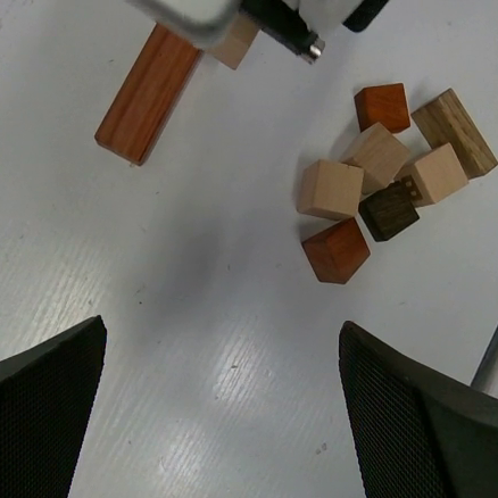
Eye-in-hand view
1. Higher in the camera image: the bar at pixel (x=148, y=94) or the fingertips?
The bar at pixel (x=148, y=94) is higher in the camera image.
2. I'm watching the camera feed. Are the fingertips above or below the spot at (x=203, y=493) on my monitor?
The fingertips appear above the spot at (x=203, y=493) in the shot.
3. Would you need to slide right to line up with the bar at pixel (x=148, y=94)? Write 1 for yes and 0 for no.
0
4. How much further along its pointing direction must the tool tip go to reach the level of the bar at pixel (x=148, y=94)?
Something like 6.5 inches.
